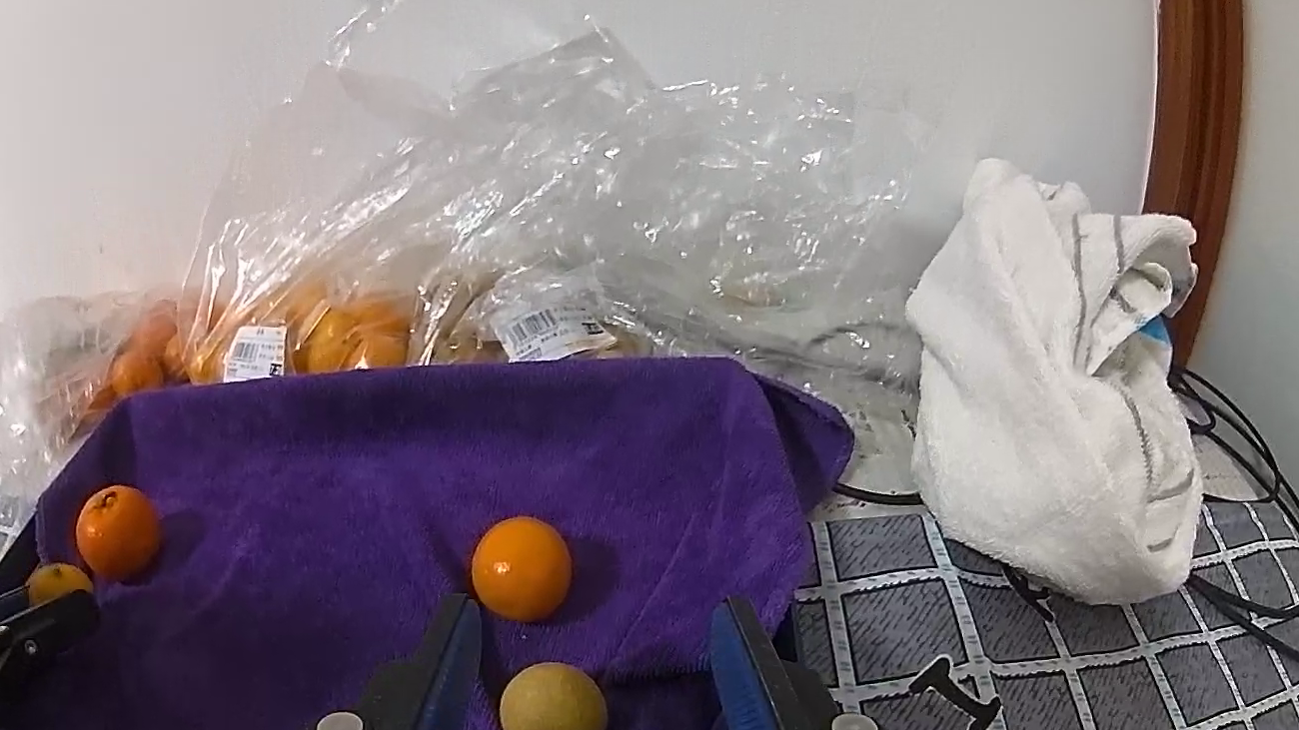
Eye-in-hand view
Which is closer to where the photo was taken from, the plastic bags near (483, 245) or the yellowish fruit near (553, 711)? Answer: Should be the yellowish fruit.
Which is closer to where the photo was taken from, the towel near (343, 464) or the small orange fruit near (523, 569)? Answer: The closer one is the small orange fruit.
I'm curious how wide the small orange fruit near (523, 569) is. Measure in cm. Answer: Approximately 3.2 cm.
